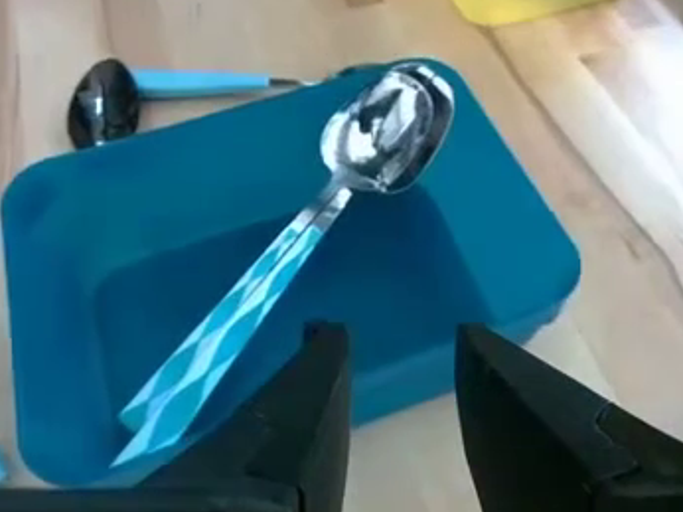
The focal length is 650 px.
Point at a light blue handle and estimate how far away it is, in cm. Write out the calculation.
Position in the image: (164, 84)
Edges: (137, 84), (271, 84)
Span in the image = 271 − 137 = 134 px
Actual span ≈ 7.2 cm
Depth = focal length × actual span ÷ span in the image = 650 × 7.2 ÷ 134 = 34.9 cm
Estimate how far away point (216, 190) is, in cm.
27.9
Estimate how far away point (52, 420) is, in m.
0.200
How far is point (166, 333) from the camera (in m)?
0.273
